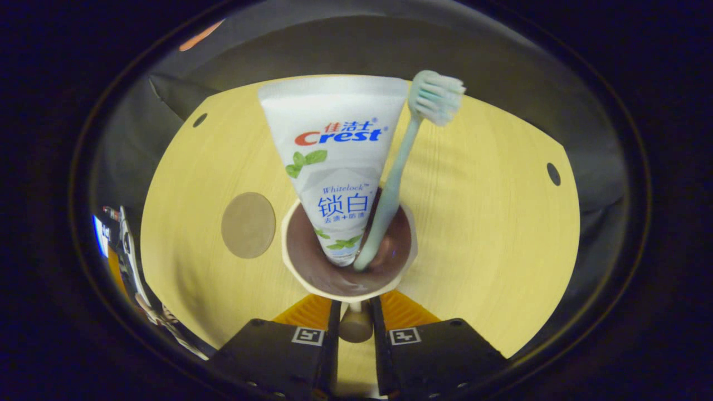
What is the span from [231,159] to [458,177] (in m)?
0.340

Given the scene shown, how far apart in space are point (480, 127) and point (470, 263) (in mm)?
242

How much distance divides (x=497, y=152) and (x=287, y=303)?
0.385 m

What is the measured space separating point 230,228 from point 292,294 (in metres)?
0.133

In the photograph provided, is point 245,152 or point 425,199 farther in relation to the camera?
point 245,152

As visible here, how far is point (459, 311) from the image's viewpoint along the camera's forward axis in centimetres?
16.0

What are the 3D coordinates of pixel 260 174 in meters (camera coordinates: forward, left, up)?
(0.216, 0.134, 0.049)

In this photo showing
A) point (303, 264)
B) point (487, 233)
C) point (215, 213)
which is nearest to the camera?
point (303, 264)

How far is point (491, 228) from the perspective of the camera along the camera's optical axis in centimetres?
18.2

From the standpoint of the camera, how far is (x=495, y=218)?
0.184 meters

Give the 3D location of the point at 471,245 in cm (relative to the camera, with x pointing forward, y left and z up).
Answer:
(18.0, -13.8, -5.6)

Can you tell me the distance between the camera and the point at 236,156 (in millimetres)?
227

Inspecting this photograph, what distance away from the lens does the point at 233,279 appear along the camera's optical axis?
0.604ft

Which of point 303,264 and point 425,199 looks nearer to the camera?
point 303,264

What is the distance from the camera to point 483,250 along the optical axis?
177mm

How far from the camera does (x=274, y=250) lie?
0.629 feet

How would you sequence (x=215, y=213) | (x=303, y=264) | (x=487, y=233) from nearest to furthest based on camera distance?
(x=303, y=264)
(x=487, y=233)
(x=215, y=213)

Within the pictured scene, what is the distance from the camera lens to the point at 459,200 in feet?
0.635

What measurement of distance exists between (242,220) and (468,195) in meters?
0.298

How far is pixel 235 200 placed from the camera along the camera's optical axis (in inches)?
8.23

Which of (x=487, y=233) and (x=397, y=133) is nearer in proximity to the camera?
(x=487, y=233)

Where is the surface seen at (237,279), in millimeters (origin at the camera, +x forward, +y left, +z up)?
(184, 168, -117)

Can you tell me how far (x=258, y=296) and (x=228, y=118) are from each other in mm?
380
